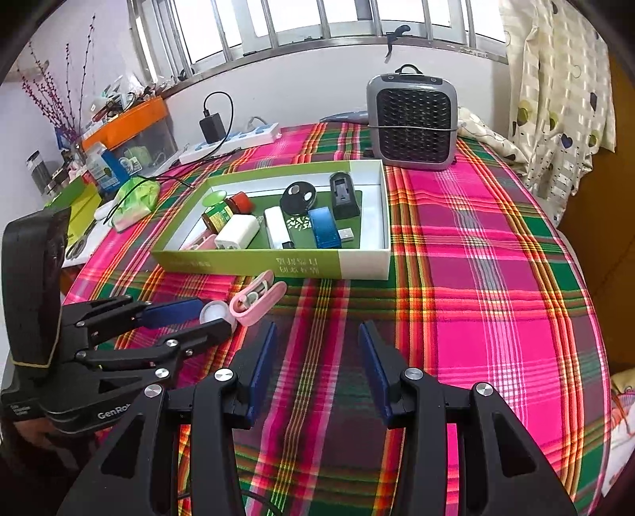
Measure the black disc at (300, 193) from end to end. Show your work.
Physical size ≈ 4.1 cm
Endpoints: (289, 215), (307, 182)
Size in pixels = sqrt((307 - 289)^2 + (215 - 182)^2) = 38 px
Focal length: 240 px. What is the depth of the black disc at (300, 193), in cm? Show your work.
Distance from the camera = focal length * physical size / size in pixels = 240 * 4.1 / 38 = 25.9 cm
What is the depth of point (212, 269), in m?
0.22
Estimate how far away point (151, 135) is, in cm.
51.3
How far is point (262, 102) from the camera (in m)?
0.56
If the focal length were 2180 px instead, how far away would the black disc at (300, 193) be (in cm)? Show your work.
Distance from the camera = focal length * physical size / size in pixels = 2180 * 4.1 / 38 = 235.2 cm
